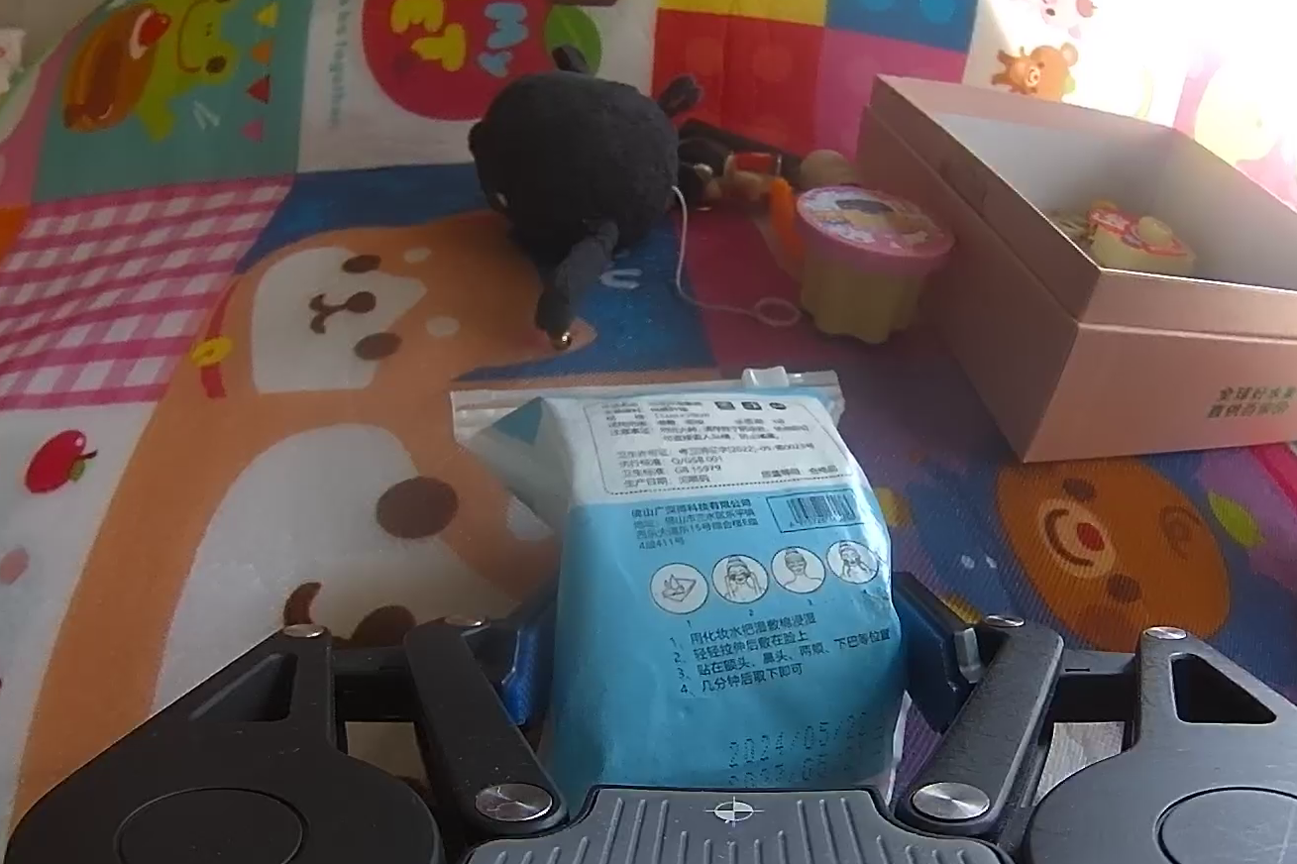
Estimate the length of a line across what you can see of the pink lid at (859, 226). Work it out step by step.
Actual size ~ 5.3 cm
Endpoints: (796, 205), (946, 255)
Apparent size = sqrt((946 - 796)**2 + (255 - 205)**2) = 158 px
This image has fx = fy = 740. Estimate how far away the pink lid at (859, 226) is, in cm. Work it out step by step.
Depth = focal length * actual size / apparent size = 740 * 5.3 / 158 = 24.8 cm
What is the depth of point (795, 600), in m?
0.117
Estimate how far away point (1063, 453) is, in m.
0.218
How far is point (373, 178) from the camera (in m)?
0.345
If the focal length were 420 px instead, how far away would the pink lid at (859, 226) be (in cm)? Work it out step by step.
Depth = focal length * actual size / apparent size = 420 * 5.3 / 158 = 14.1 cm
